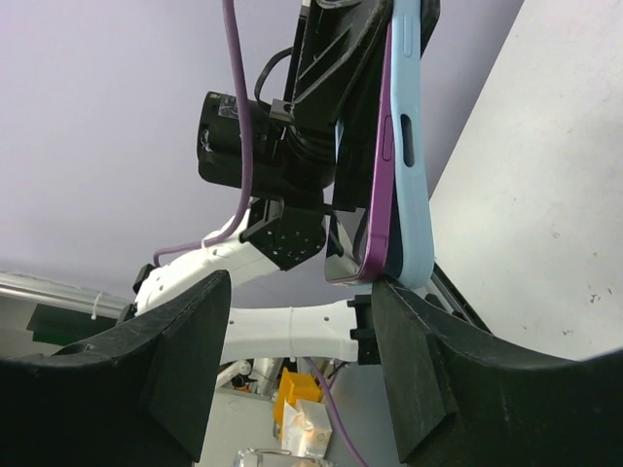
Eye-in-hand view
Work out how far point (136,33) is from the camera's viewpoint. 23 in
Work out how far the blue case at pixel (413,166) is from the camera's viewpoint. 5 in
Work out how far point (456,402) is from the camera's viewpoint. 3 in
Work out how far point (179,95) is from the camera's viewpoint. 24 in
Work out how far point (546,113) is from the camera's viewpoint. 18 in
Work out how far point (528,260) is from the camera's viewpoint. 17 in
